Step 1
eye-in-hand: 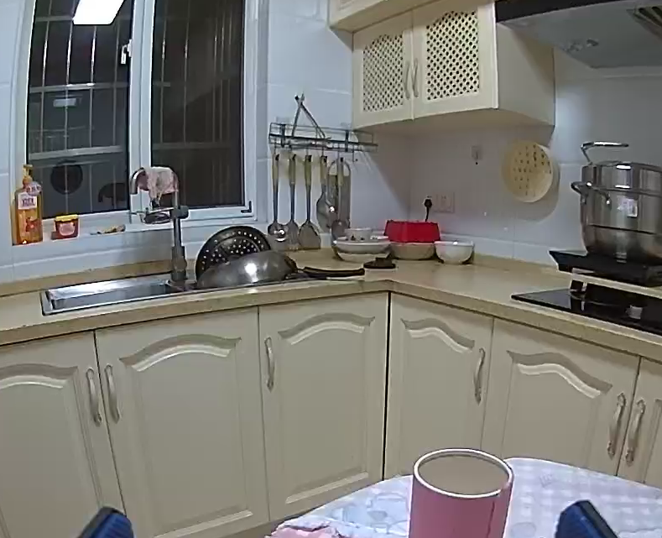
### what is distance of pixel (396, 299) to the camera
5.0 feet

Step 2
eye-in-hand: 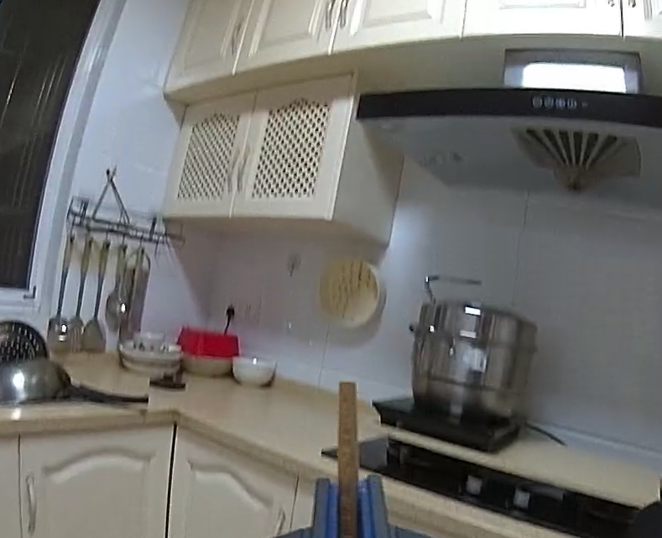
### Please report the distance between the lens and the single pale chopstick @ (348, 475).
0.4 feet

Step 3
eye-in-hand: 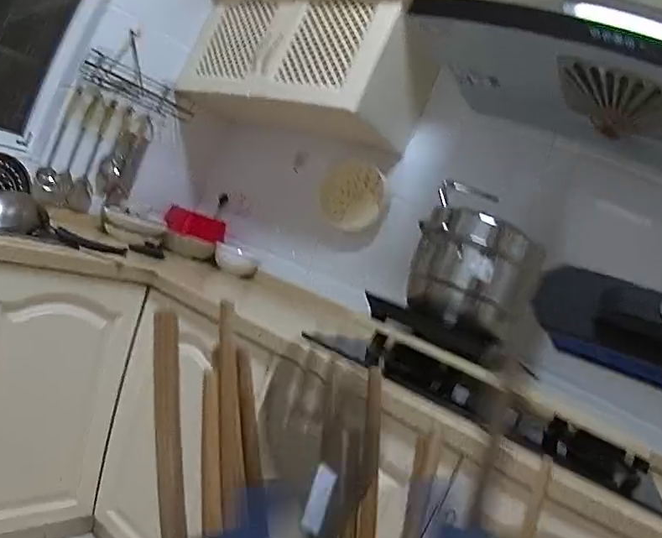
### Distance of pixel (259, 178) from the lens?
5.9 feet

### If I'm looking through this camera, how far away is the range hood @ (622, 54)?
2.6 feet

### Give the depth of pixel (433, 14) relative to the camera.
3.3 feet

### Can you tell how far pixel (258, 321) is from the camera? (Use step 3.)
3.4 feet

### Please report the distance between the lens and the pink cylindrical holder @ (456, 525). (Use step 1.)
1.1 feet

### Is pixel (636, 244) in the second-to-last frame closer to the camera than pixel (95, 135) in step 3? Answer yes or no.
yes

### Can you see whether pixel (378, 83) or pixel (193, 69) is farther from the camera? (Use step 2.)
pixel (193, 69)

